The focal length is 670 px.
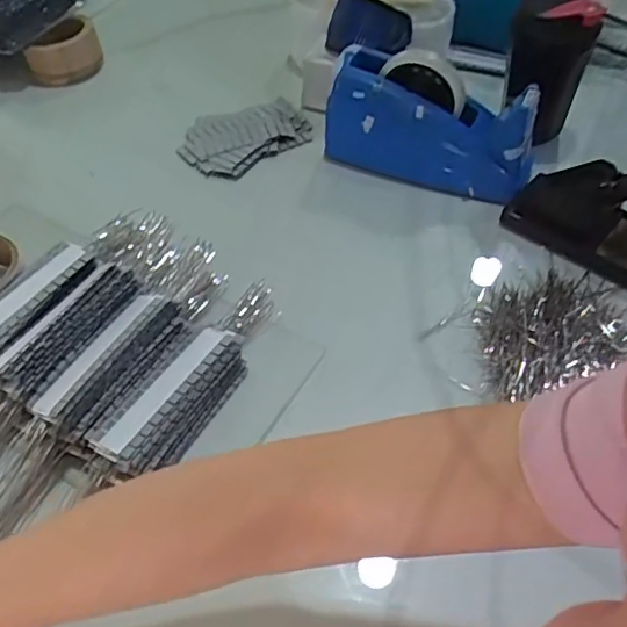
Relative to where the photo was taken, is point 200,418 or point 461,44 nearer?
point 200,418

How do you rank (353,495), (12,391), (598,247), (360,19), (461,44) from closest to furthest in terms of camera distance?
(353,495)
(12,391)
(598,247)
(360,19)
(461,44)

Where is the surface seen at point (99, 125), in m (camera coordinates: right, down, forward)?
(-0.259, -0.227, 0.810)

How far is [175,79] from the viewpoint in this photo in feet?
3.018

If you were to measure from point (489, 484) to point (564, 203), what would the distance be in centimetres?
43.4

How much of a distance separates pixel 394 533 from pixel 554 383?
29.7 centimetres

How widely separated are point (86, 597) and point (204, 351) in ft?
0.783

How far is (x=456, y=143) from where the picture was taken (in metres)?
0.706

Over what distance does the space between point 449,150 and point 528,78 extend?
10.3cm

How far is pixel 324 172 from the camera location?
73.4 centimetres

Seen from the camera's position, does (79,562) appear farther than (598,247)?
No

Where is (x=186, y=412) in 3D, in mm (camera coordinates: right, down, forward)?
(-98, 76, 516)

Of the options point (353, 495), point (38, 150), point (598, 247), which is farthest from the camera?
point (38, 150)

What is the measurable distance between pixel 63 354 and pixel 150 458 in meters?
0.115

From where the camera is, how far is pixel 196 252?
1.983 ft

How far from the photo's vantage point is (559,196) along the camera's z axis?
651 millimetres

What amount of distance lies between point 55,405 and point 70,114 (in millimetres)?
454

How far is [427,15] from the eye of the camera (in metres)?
0.794

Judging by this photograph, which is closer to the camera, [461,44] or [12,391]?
[12,391]

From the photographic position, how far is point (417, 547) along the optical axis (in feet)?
0.996

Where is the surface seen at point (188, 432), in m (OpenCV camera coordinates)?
(-0.097, 0.092, 0.520)

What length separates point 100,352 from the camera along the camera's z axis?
1.720 feet

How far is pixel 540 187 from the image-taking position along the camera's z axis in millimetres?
671
